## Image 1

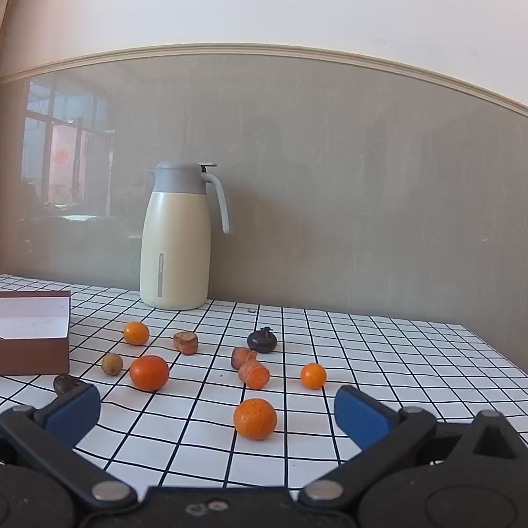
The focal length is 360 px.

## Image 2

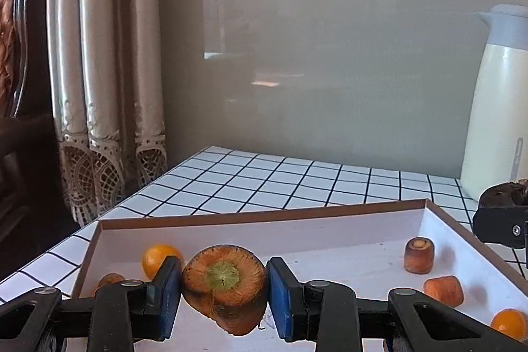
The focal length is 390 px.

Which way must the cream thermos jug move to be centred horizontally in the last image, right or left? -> Left
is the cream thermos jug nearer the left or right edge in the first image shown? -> Left
